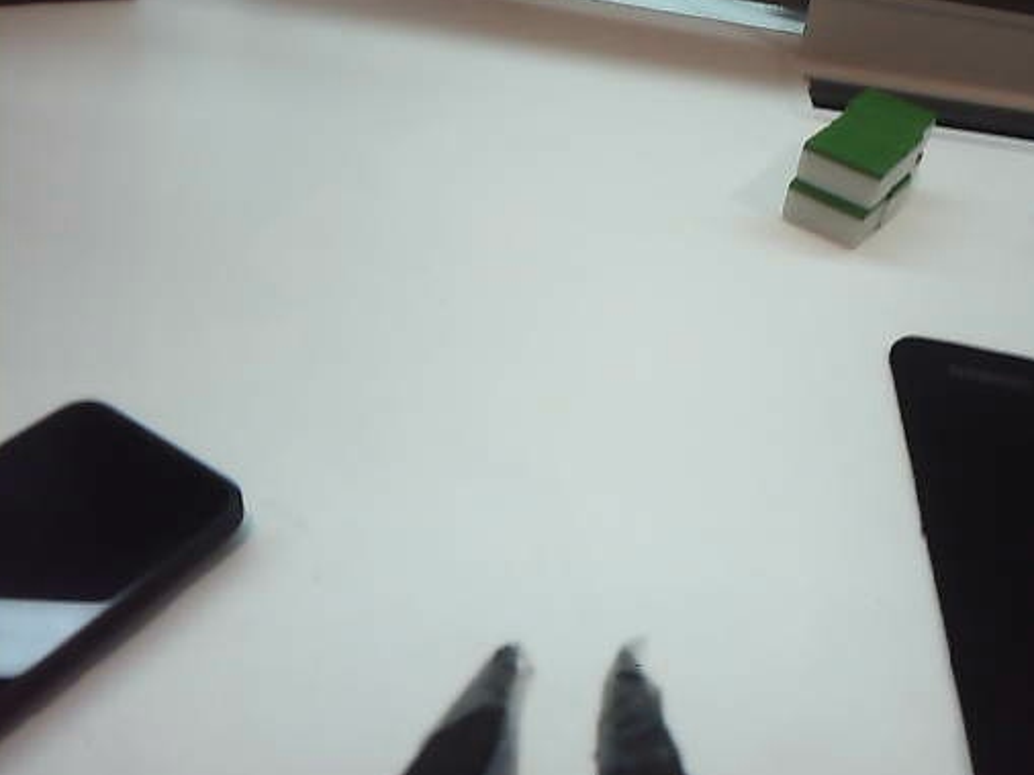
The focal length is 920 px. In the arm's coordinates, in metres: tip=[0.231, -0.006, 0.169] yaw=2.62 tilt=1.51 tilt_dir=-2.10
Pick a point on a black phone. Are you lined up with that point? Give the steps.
Black phone: at (84, 540)
Where the gripper would land, going straight down: below the image
Error right in the image ≈ -0.134 m
Error up in the image ≈ 0.125 m
Image right, in the arm's axes = (cos(yaw), sin(yaw)) = (cos(2.62), sin(2.62)) = (-0.867, 0.498)
Image up, in the arm's axes = (-sin(yaw), cos(yaw)) = (-0.498, -0.867)
Move = error right × image right + error up × image up = -0.134 × (-0.867, 0.498) + 0.125 × (-0.498, -0.867) = (0.054, -0.175) m
Target = tip + move = (0.231, -0.006) + (0.054, -0.175) = (0.285, -0.181) m
Length of the move = √(0.054² + (-0.175)²) = 0.183 m
Lined up (within 0.02 m)? 0.183 ≥ 0.02, so no
